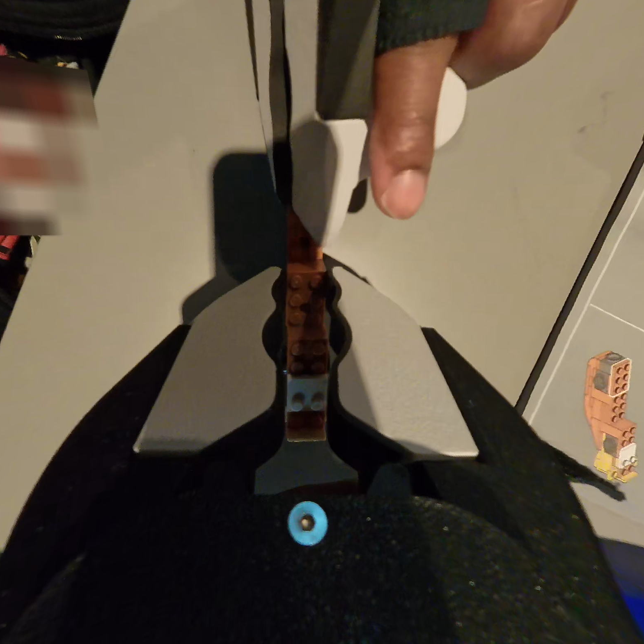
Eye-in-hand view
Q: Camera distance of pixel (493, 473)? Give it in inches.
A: Close to 2.6 in.
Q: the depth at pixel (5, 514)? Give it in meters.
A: Estimated at 0.161 m.
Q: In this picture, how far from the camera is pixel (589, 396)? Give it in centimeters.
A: Its depth is about 18.4 cm.
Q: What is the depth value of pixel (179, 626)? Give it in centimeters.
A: It's roughly 4.3 cm from the lens.
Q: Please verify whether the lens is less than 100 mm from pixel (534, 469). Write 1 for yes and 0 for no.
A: 1
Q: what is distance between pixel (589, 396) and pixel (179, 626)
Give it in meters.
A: Around 0.211 m.
